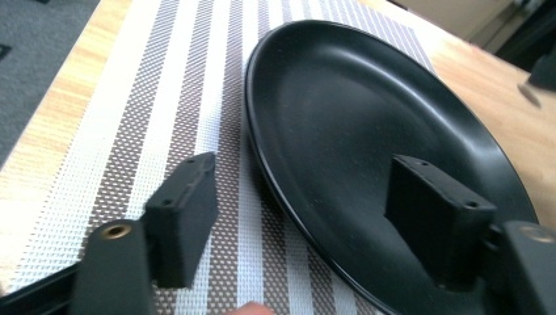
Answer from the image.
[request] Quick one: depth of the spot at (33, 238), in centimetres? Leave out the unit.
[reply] 9.6
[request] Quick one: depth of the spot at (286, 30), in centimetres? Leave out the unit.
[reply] 17.9
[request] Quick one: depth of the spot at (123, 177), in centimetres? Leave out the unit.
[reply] 11.9
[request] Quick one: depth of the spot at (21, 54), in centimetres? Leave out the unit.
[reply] 83.2
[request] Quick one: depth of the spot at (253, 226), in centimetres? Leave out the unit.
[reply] 13.1
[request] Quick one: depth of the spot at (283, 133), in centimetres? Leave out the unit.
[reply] 16.3
